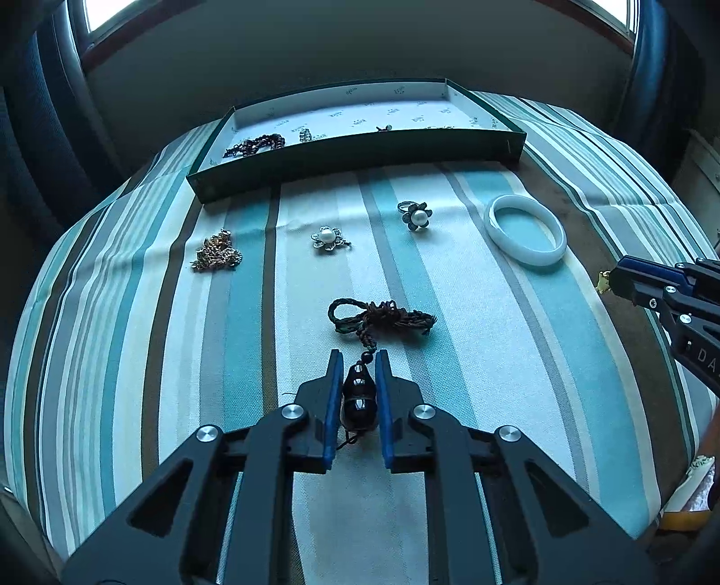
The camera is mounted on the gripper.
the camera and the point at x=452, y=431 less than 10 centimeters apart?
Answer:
yes
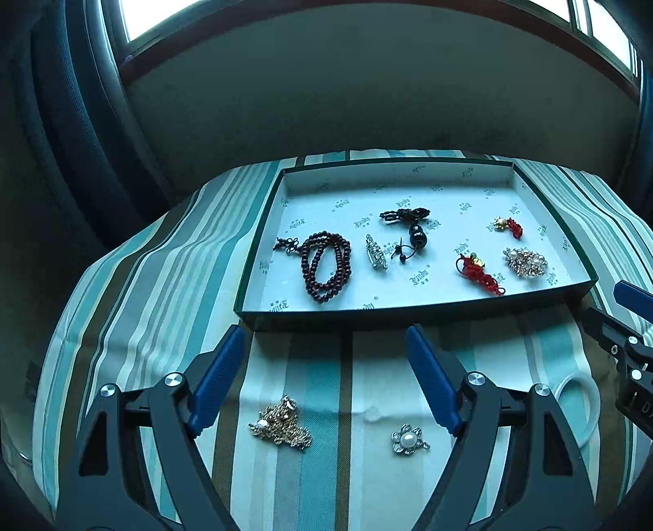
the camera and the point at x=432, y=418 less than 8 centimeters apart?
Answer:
no
